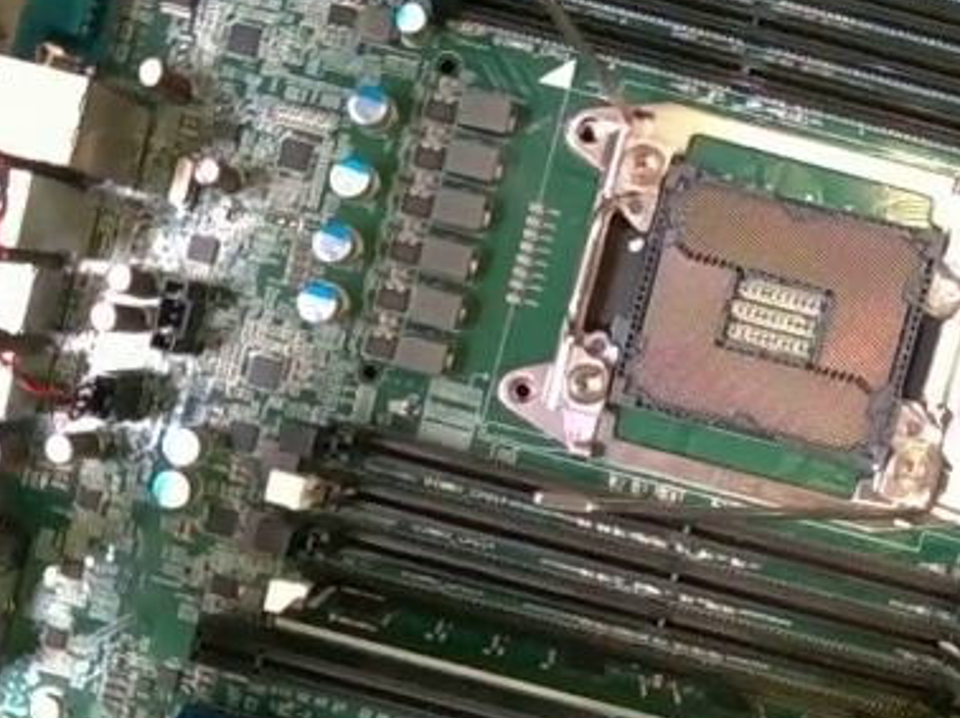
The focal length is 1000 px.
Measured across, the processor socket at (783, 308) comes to 5.8 cm.
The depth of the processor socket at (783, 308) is 21.1 cm.
